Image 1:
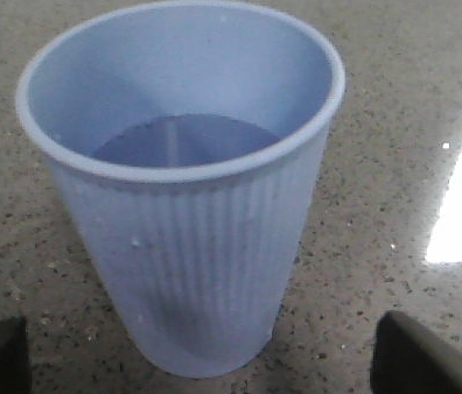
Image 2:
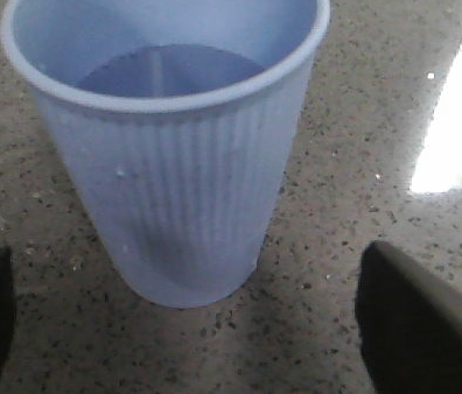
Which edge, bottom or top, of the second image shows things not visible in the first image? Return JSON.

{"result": "bottom"}

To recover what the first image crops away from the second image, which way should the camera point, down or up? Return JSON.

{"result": "down"}

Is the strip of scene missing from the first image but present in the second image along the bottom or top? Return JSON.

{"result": "bottom"}

